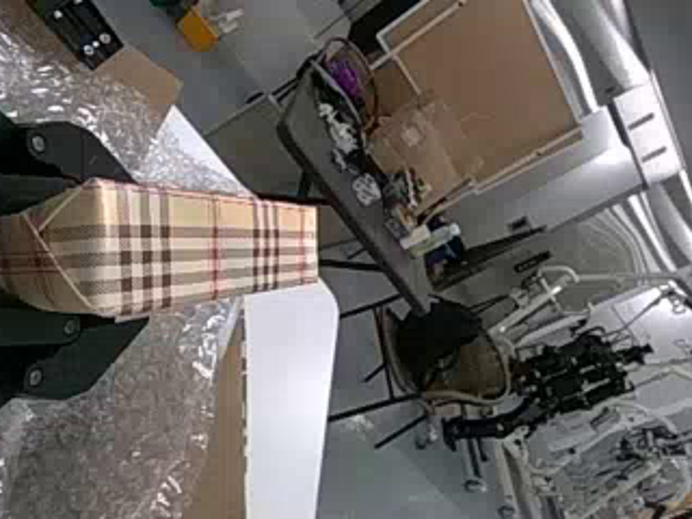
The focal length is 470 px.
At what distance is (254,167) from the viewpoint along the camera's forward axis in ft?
6.73

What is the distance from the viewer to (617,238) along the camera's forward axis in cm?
443.8

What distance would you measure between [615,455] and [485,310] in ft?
4.56

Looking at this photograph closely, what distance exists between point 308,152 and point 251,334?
79.4 centimetres

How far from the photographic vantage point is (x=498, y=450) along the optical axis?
149.99 inches

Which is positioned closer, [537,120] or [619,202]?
[537,120]

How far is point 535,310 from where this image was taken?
353.6cm

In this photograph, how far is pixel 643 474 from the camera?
3.54 m

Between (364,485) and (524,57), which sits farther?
(524,57)

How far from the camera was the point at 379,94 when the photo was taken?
331.0 centimetres

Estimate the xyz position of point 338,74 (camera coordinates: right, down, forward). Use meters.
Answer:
(-0.050, -1.181, 2.983)

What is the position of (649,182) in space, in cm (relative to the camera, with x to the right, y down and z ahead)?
(258.3, -65.5, 400.9)

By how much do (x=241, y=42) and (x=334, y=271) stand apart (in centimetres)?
171.5

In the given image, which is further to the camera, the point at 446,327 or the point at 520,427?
the point at 520,427

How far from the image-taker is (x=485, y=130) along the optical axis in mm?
3409

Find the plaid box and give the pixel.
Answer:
(208,243)

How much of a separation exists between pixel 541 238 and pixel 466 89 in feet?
6.09

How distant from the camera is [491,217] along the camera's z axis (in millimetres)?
4798
